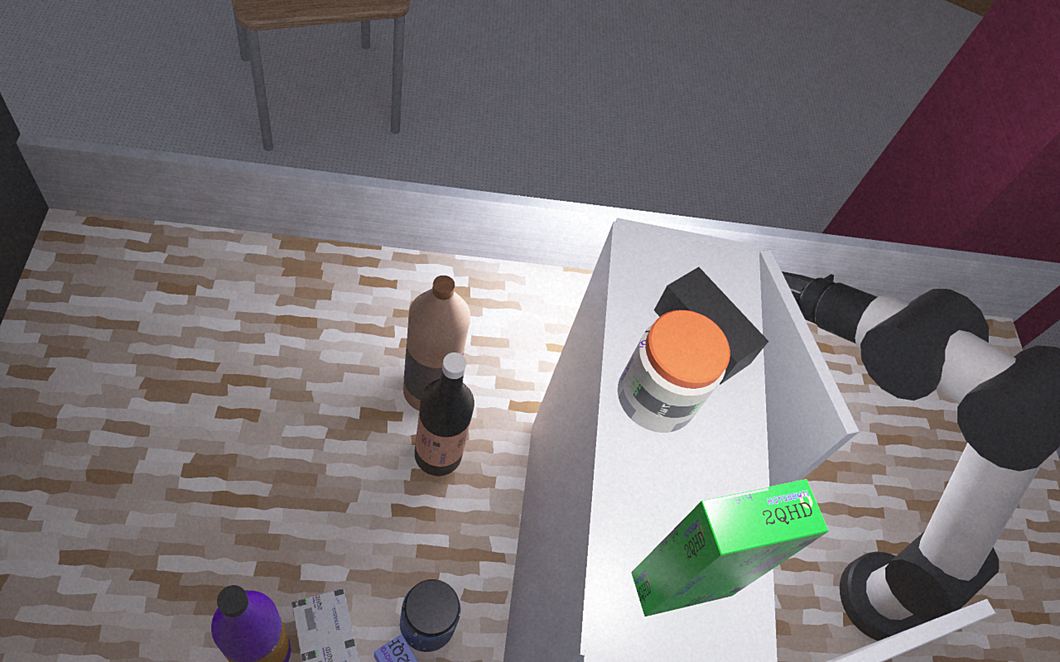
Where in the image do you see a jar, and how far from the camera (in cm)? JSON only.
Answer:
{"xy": [430, 615], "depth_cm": 110.0}

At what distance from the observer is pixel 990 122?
1672 millimetres

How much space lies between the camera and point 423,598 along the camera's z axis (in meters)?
1.11

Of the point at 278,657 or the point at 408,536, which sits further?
the point at 408,536

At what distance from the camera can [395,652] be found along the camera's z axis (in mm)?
1132

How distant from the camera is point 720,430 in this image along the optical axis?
31.89 inches

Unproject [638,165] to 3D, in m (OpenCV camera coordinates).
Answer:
(0.344, -0.526, 2.661)

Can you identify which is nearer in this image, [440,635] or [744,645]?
[744,645]

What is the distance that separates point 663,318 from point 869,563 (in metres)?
0.81

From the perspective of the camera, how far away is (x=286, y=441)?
4.266 ft

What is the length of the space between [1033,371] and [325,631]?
91.0 cm

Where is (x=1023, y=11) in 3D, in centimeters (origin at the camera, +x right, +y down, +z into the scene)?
(95.0, -61.5, 160.7)

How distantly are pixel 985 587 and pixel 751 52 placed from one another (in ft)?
7.27

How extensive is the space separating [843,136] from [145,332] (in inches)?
94.32

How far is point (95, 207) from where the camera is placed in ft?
4.73

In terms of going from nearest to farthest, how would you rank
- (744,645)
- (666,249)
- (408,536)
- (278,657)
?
(744,645) → (666,249) → (278,657) → (408,536)

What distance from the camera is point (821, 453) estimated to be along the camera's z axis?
0.88m

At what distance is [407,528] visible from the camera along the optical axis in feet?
4.14
